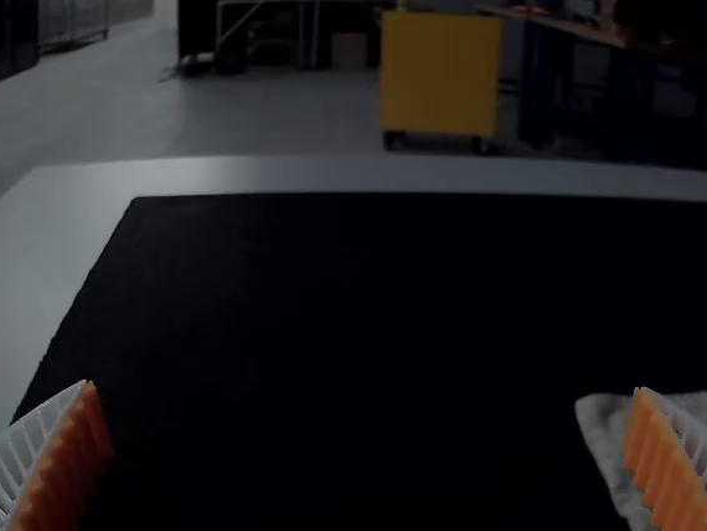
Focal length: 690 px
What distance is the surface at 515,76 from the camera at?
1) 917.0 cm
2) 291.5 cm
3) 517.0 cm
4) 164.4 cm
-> 3) 517.0 cm
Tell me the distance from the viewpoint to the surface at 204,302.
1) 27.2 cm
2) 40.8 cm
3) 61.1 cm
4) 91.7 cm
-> 3) 61.1 cm
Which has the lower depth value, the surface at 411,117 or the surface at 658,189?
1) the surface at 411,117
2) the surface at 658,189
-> 2) the surface at 658,189
